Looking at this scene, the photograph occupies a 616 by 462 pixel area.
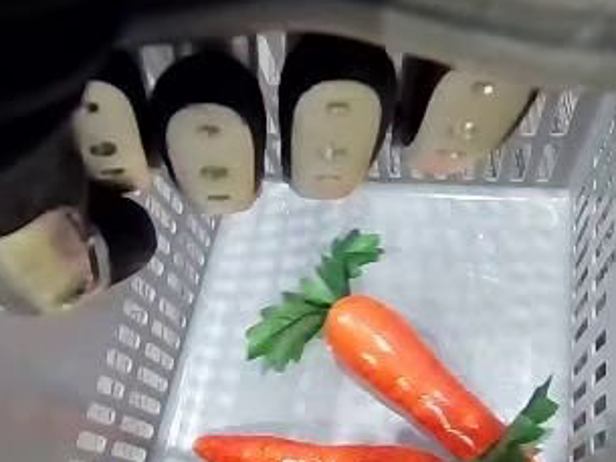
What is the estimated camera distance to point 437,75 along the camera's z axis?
3.39 inches

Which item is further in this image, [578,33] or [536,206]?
[536,206]

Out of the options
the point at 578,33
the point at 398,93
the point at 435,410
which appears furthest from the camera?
the point at 435,410

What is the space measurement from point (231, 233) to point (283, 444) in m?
0.15

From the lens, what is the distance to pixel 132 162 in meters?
0.10

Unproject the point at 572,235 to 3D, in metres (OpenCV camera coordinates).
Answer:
(0.148, 0.002, 0.369)

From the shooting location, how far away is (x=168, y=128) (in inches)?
3.66

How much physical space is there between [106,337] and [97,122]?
233mm

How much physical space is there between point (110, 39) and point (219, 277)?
0.34 m

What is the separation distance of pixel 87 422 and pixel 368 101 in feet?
0.85

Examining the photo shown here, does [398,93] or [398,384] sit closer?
[398,93]

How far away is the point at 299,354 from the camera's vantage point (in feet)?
1.21

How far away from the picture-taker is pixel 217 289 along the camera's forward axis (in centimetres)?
39.8

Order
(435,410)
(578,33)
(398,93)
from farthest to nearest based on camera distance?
(435,410) → (398,93) → (578,33)

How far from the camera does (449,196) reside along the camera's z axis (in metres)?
0.40

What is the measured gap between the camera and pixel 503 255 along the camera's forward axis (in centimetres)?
37.7

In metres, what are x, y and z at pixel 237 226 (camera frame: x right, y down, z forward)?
(-0.049, -0.003, 0.416)

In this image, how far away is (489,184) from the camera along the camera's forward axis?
392 millimetres

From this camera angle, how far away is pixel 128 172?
3.96 inches

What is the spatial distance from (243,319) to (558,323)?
0.588 feet

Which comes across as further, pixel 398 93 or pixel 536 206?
pixel 536 206

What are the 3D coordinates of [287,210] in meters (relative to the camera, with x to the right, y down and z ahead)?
(-0.014, -0.014, 0.413)

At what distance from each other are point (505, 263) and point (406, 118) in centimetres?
29.5
